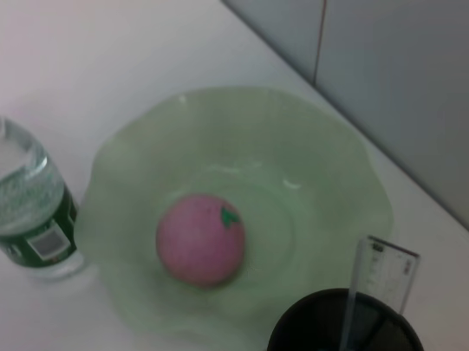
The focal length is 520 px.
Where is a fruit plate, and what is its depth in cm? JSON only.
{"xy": [257, 147], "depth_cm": 43.4}
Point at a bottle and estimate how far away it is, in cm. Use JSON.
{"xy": [29, 204], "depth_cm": 31.2}
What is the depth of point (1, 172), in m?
0.289
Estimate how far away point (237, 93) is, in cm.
41.6
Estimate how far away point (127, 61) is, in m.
0.505
